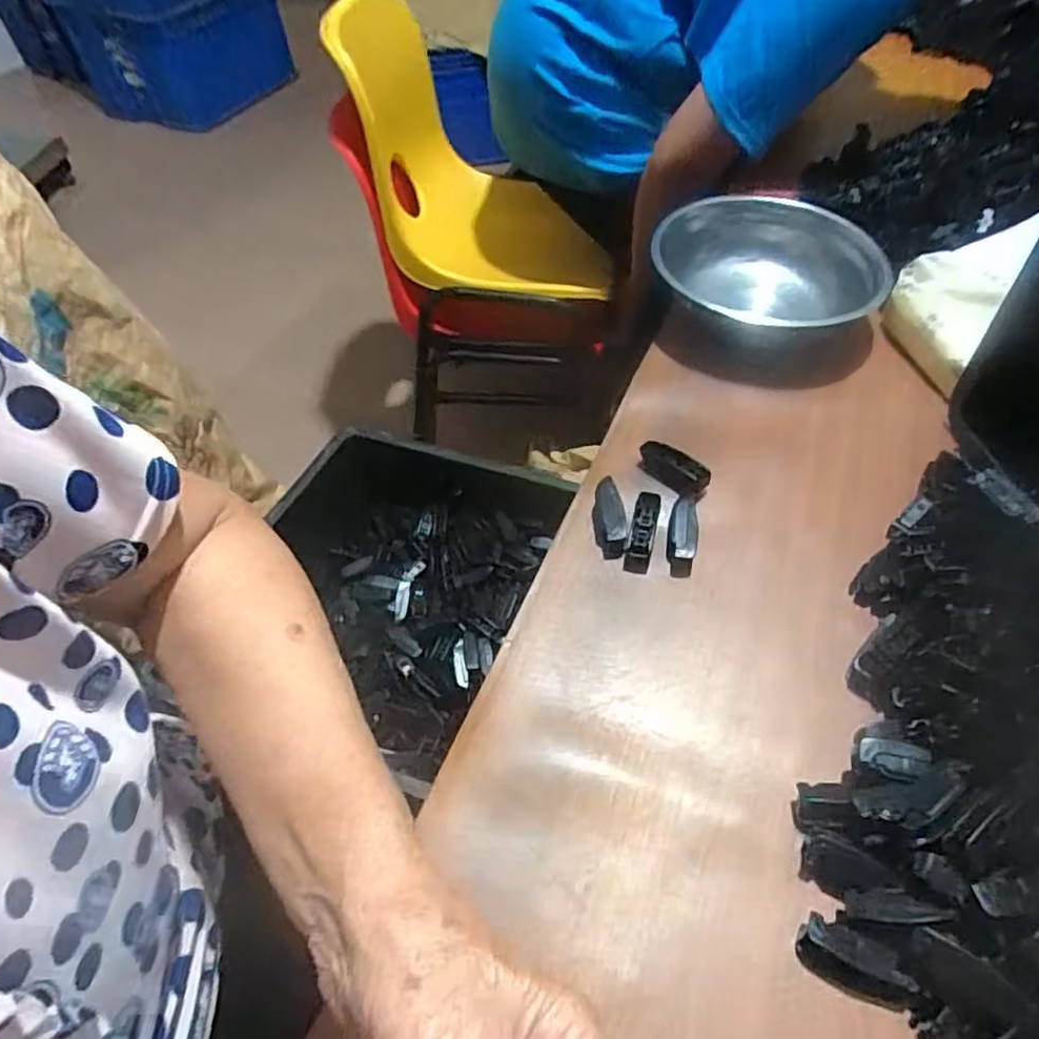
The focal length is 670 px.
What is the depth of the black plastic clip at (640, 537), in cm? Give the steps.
Endpoints: (650, 492), (634, 573)
Physical span ≈ 5.6 cm
Span in the image = √((650 − 634)² + (573 − 492)²) = 83 px
Depth = focal length × physical span ÷ span in the image = 670 × 5.6 ÷ 83 = 45.2 cm
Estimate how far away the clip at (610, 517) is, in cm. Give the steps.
Endpoints: (602, 478), (617, 558)
Physical span ≈ 5.5 cm
Span in the image = √((617 − 602)² + (558 − 478)²) = 81 px
Depth = focal length × physical span ÷ span in the image = 670 × 5.5 ÷ 81 = 45.5 cm
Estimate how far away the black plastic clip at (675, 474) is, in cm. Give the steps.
Endpoints: (639, 447), (705, 490)
Physical span ≈ 5.7 cm
Span in the image = √((705 − 639)² + (490 − 447)²) = 79 px
Depth = focal length × physical span ÷ span in the image = 670 × 5.7 ÷ 79 = 48.3 cm
